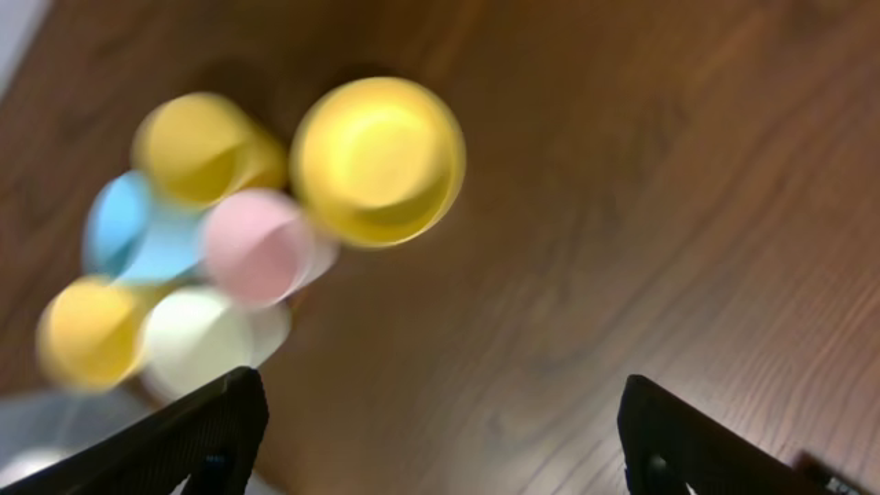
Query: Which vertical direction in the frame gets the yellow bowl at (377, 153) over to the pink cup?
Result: down
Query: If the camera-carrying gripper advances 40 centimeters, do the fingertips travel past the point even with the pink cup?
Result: yes
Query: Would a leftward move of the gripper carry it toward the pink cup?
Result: yes
